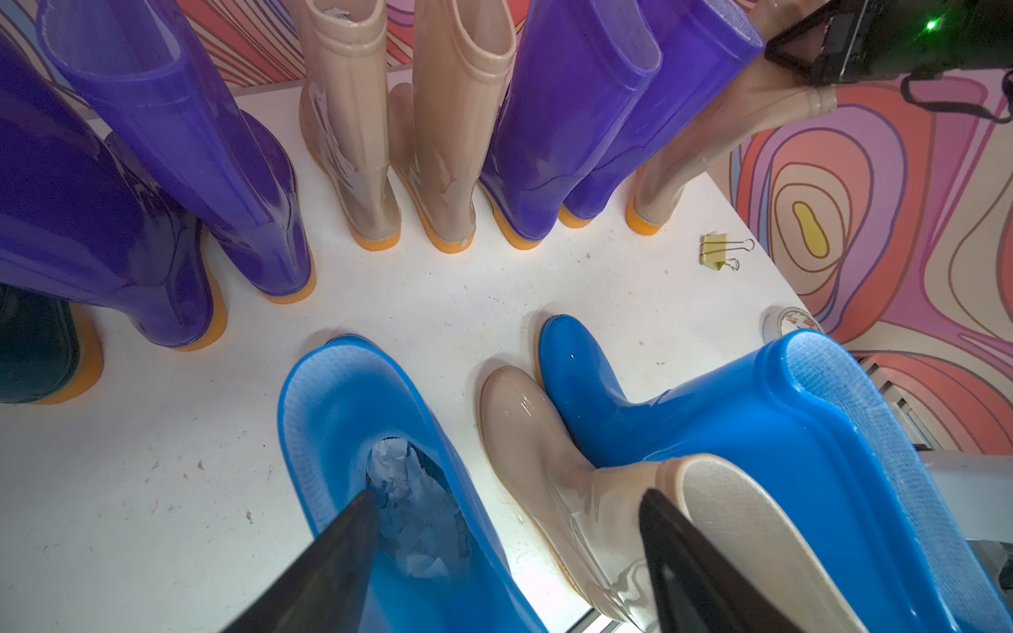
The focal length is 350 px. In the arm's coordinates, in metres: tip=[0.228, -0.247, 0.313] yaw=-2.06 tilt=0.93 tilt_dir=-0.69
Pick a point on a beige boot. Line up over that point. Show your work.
Beige boot: pixel (548, 454)
Where the gripper would land: (430, 492)
Gap right in the image ≈ 0.103 m
Gap up in the image ≈ 0.031 m
Image right, in the arm's axes = (cos(yaw), sin(yaw)) = (cos(-2.06), sin(-2.06)) = (-0.470, -0.883)
Image up, in the arm's axes = (-sin(yaw), cos(yaw)) = (0.883, -0.470)
Move = gap right × image right + gap up × image up = 0.103 × (-0.470, -0.883) + 0.031 × (0.883, -0.470) = (-0.021, -0.106) m
Goal = tip + move = (0.228, -0.247) + (-0.021, -0.106) = (0.207, -0.353) m
Length of the move = √((-0.021)² + (-0.106)²) = 0.108 m
Lined up before moving (within 0.02 m)? 0.108 ≥ 0.02, so no
